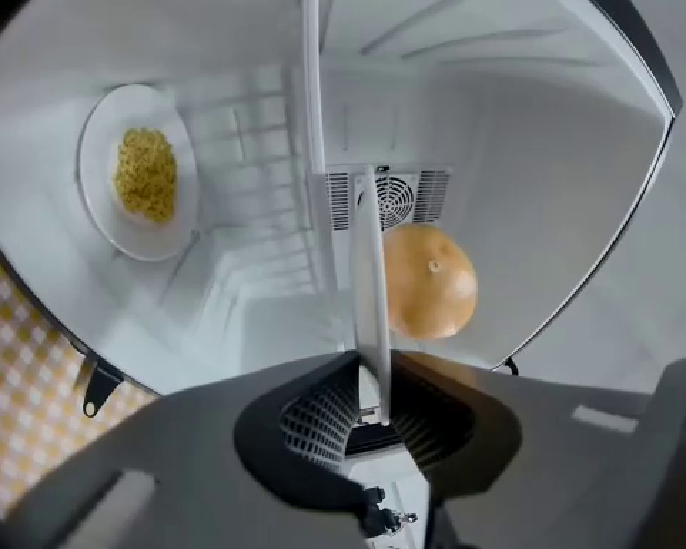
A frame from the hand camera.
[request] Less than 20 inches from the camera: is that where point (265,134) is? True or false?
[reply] True
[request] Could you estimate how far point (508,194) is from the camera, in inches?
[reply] 7.7 inches from the camera.
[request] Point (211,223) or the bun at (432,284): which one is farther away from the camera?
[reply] Point (211,223) sits farther back.
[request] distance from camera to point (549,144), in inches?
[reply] I'd say 4.8 inches.
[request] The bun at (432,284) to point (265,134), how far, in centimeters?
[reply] About 22.9 centimeters apart.
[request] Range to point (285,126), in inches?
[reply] Looks like 8.0 inches.
